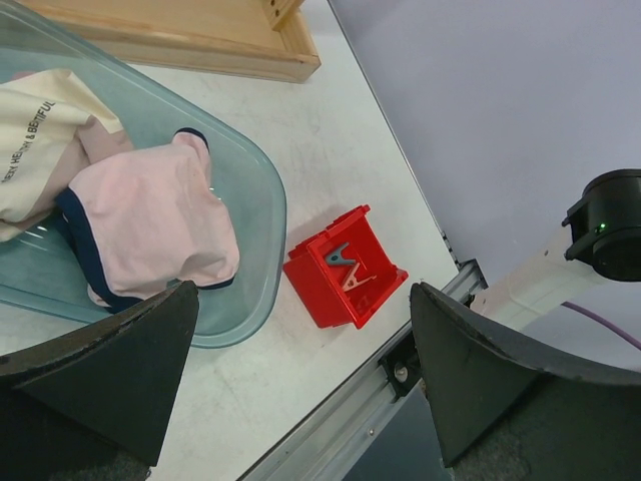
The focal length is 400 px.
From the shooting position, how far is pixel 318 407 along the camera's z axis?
1.636 ft

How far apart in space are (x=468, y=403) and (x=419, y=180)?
840 millimetres

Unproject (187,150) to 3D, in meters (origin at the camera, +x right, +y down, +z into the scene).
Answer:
(-0.134, -0.096, 0.401)

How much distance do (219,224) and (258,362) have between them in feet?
0.544

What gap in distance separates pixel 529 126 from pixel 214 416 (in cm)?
71.1

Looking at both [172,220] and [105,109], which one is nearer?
[172,220]

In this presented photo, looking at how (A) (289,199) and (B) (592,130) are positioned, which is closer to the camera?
(A) (289,199)

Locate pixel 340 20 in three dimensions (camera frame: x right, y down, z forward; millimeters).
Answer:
(49, -506, 882)

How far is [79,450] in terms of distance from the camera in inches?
3.04

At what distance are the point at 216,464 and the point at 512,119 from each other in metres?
0.739

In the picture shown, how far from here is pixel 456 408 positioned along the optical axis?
4.02 inches

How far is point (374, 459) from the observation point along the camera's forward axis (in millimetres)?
528

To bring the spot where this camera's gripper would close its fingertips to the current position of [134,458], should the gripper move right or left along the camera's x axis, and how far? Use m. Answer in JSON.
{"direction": "left", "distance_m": 0.042}

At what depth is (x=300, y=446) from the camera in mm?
462

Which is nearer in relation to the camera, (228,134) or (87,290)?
(87,290)

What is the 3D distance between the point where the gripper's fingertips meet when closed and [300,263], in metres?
0.346

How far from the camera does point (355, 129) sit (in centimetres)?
74.0

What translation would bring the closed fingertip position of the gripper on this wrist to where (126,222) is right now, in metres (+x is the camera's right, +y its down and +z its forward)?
(-0.163, -0.036, 0.194)

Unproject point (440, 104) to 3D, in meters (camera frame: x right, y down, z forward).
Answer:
(0.252, -0.290, 0.811)

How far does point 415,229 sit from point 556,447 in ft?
2.377

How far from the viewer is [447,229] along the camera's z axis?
88.6 cm

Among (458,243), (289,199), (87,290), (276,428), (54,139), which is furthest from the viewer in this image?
(458,243)

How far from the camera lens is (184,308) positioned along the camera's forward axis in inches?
5.33

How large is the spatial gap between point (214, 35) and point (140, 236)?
37.7 centimetres

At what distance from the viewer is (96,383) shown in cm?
8.3

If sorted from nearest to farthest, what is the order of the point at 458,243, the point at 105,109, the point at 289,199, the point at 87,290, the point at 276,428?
1. the point at 87,290
2. the point at 105,109
3. the point at 276,428
4. the point at 289,199
5. the point at 458,243

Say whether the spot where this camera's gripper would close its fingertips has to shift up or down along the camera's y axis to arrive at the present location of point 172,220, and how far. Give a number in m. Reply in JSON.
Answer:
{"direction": "up", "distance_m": 0.039}
